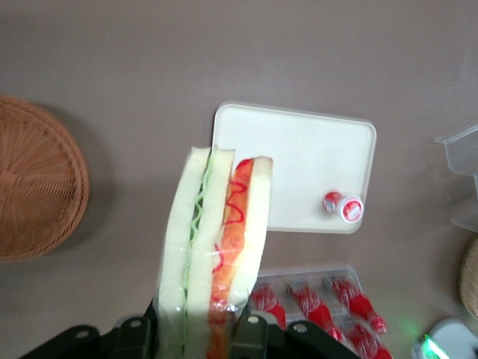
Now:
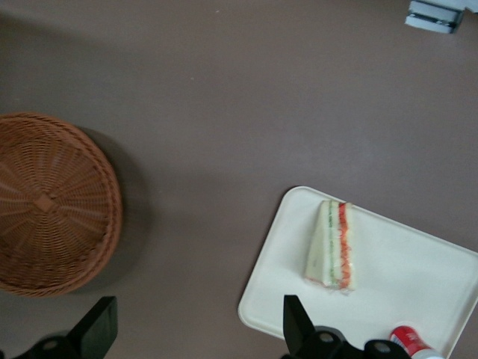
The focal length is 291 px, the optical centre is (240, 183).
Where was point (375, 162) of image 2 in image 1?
[277, 71]
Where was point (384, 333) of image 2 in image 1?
[318, 201]
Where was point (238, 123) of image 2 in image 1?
[160, 65]
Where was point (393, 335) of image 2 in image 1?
[324, 200]
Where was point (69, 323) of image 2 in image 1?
[68, 278]
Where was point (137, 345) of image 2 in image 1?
[134, 275]
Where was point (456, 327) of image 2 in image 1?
[364, 179]
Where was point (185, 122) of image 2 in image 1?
[114, 75]
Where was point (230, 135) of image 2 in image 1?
[156, 77]
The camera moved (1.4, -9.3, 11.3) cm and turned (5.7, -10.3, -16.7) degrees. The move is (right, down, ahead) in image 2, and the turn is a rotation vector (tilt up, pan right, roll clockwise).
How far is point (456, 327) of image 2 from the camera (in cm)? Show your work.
Same point in image 1: (364, 179)
Lens distortion: small
With the camera's turn undone = (364, 179) rotated by (-5.7, 10.3, 16.7) degrees = (424, 257)
Disparity in y = 257 - 327 = -70 px
Pixels from centre = 257 - 183 = 74 px
Depth = (focal length * move down - pixels from centre * move ahead) / disparity = (291 * (-9.3) - 74 * 11.3) / (-70) = (-2706.3 - 836.2) / (-70) = -3542.5 / (-70) = 50.6 cm
